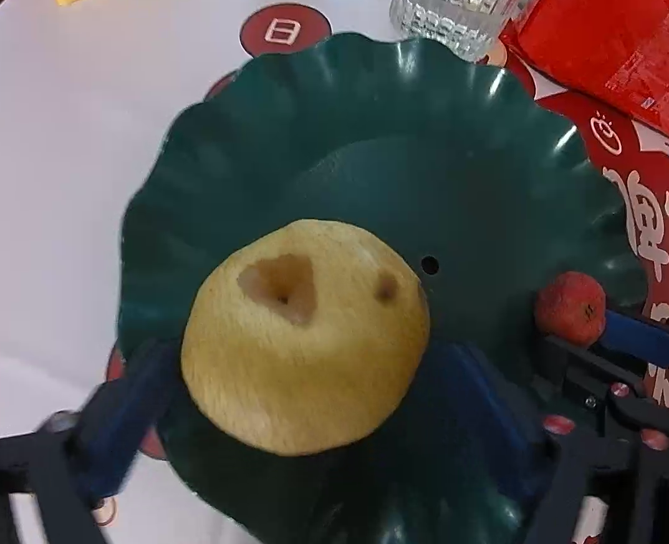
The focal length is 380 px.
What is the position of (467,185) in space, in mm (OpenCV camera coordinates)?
(65, -40, 173)

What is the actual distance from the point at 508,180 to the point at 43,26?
0.337 meters

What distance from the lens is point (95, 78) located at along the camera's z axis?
0.567 feet

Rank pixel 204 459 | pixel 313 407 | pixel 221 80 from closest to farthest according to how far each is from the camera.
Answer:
pixel 313 407
pixel 204 459
pixel 221 80

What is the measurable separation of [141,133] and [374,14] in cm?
17.2

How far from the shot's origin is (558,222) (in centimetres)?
17.5

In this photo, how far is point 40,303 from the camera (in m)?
0.136

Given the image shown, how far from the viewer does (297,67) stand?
6.29 inches

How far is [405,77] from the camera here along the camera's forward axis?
0.565ft

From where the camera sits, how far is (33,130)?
15.8 centimetres

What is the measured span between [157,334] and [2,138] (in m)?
0.171

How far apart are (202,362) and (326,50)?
15.2 cm

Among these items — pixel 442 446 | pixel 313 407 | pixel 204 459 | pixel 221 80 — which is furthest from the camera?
pixel 221 80

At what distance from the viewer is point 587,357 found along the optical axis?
0.401ft

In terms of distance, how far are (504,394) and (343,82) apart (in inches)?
5.92

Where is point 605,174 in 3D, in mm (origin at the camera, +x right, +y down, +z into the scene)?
(186, -61, 207)

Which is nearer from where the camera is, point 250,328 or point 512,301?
point 250,328

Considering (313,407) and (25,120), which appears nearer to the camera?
(313,407)

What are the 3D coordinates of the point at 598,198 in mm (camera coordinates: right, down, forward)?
(144, -36, 169)

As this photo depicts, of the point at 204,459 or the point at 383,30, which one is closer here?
the point at 204,459

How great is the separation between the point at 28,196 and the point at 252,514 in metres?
0.180

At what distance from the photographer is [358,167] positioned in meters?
0.166

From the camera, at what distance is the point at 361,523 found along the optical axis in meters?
0.118
